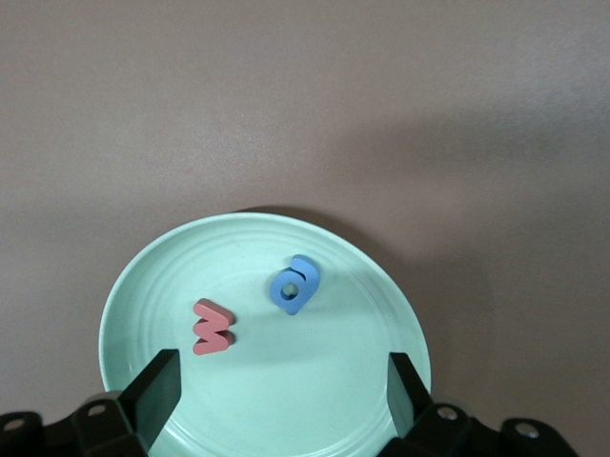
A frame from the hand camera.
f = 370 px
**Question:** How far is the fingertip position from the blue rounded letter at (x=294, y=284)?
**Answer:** That's about 0.062 m.

